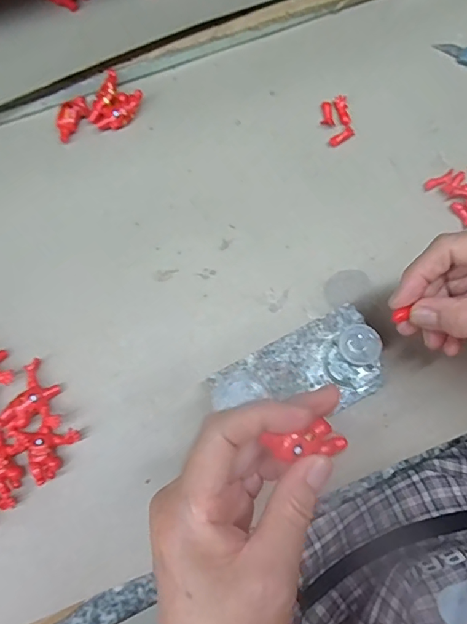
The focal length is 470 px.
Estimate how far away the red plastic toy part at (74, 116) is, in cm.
36.9
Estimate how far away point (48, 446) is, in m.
0.307
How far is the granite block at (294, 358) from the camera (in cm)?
31.9
